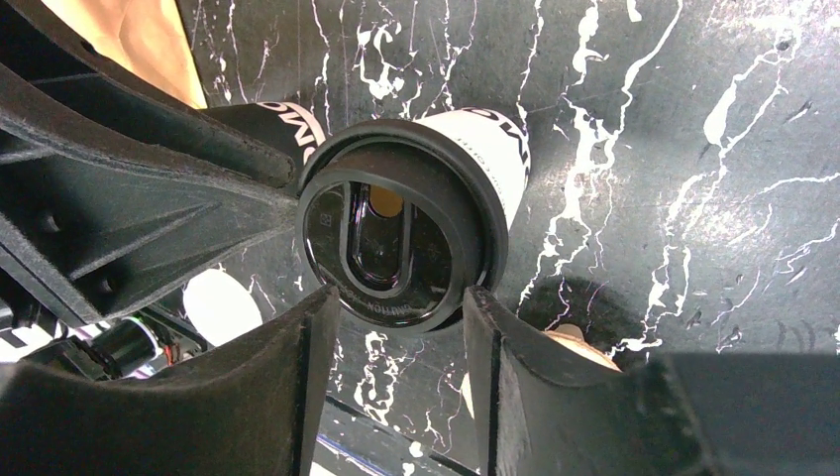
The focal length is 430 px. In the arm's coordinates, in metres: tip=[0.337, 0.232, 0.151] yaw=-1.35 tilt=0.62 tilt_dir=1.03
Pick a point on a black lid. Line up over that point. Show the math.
Black lid: at (400, 262)
Where the gripper would land: (408, 282)
Gap right in the image: about -0.005 m
Gap up in the image: about 0.007 m
Image right, in the arm's axes = (cos(yaw), sin(yaw)) = (cos(-1.35), sin(-1.35)) = (0.219, -0.976)
Image up, in the arm's axes = (-sin(yaw), cos(yaw)) = (0.976, 0.219)
Move = gap right * image right + gap up * image up = -0.005 * (0.219, -0.976) + 0.007 * (0.976, 0.219) = (0.006, 0.006) m
Target = tip + move = (0.337, 0.232) + (0.006, 0.006) = (0.343, 0.238) m
Length of the move = sqrt(0.006^2 + 0.006^2) = 0.008 m
Lined up already (within 0.02 m)? 0.008 < 0.02, so yes
